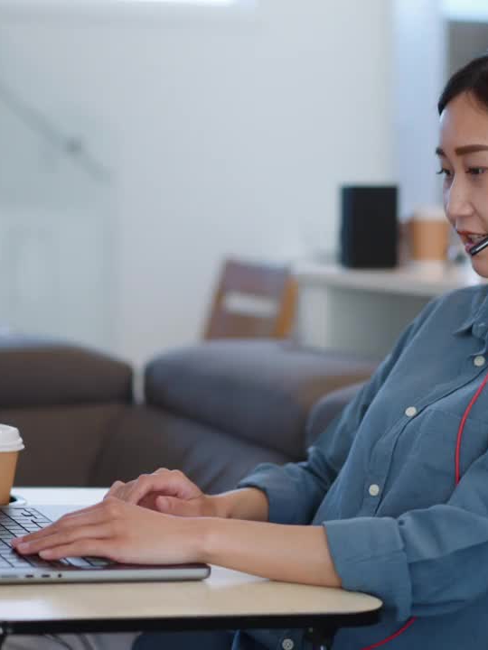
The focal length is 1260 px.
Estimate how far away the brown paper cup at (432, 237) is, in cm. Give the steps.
Edge pixels: (429, 218), (429, 261)
Real span ≈ 8.8 cm
Span in pixels = 261 − 218 = 43 px
Distance from the camera = focal length × real span / span in pixels = 1260 × 8.8 / 43 = 257.9 cm
